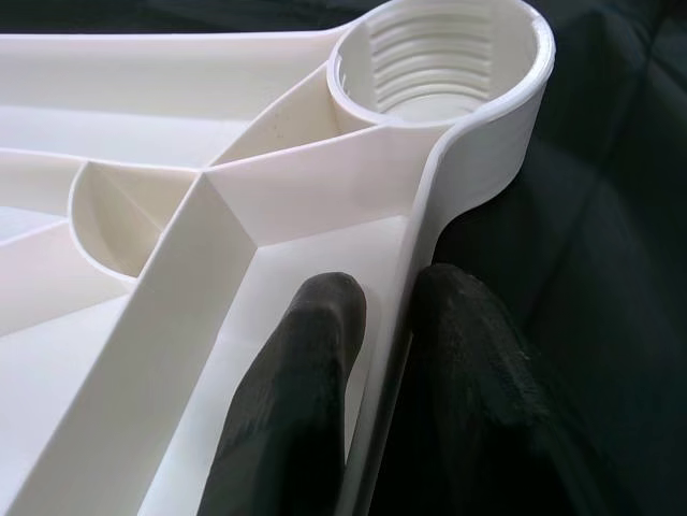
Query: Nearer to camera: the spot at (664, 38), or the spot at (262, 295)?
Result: The spot at (262, 295)
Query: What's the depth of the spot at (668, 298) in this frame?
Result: About 112 mm
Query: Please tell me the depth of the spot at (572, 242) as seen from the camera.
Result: About 127 mm
